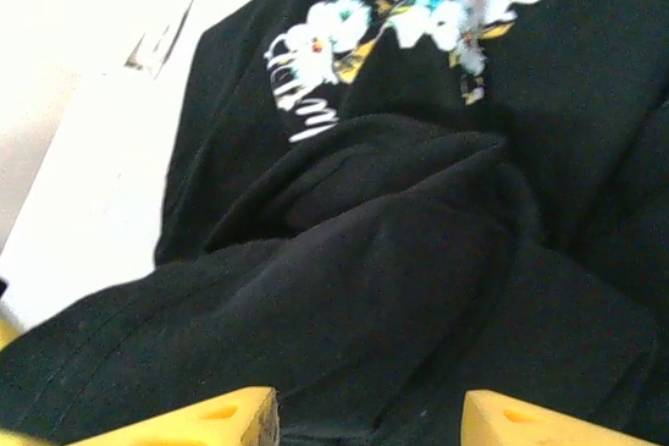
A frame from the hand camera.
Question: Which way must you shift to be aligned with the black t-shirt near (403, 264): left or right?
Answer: right

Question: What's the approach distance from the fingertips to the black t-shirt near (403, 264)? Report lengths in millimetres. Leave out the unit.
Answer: 61

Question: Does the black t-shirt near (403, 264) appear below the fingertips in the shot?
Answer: no

